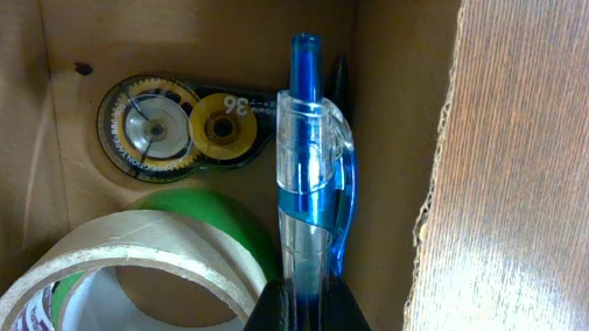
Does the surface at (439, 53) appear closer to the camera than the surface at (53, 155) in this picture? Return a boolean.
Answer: True
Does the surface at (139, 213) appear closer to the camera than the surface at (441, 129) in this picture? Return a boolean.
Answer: False
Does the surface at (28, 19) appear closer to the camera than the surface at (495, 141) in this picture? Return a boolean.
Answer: True
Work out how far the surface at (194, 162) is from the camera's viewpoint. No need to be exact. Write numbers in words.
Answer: One hundred seventy-three millimetres
